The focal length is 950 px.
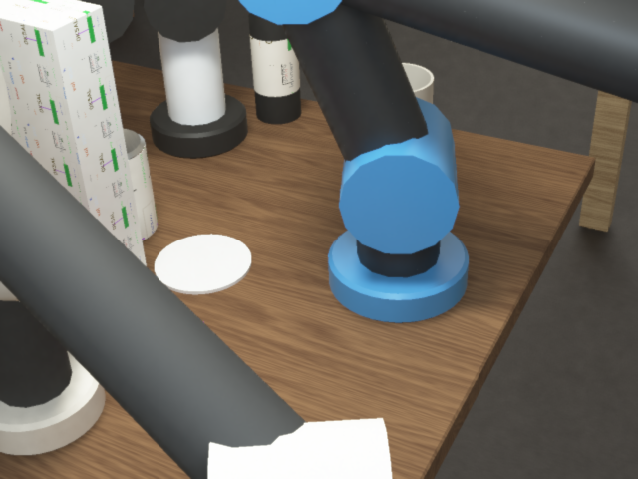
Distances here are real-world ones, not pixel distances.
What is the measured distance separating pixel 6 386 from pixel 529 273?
51.0cm

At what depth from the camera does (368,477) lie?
1.550 ft

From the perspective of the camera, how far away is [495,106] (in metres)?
2.74

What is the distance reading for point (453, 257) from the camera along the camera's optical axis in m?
0.93

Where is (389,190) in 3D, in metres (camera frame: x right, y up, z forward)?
(0.061, 0.043, 0.832)

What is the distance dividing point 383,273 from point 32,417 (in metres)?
0.34

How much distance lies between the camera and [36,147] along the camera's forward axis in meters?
0.86

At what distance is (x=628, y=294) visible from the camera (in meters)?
2.01

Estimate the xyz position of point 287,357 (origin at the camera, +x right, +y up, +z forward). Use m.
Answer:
(-0.029, -0.108, 0.871)

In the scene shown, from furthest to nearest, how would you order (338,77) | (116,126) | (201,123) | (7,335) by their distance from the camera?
(201,123) → (116,126) → (338,77) → (7,335)

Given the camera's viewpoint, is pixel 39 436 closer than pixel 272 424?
No

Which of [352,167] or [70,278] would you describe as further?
[352,167]

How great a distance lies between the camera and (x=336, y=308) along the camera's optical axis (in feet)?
3.04

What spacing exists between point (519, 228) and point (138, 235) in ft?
1.33

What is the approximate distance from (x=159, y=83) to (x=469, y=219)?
54.0 cm

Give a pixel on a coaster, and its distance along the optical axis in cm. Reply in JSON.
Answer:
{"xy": [202, 263], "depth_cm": 98.9}

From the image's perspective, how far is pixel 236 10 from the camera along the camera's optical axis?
3422 mm

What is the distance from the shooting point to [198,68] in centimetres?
113.5
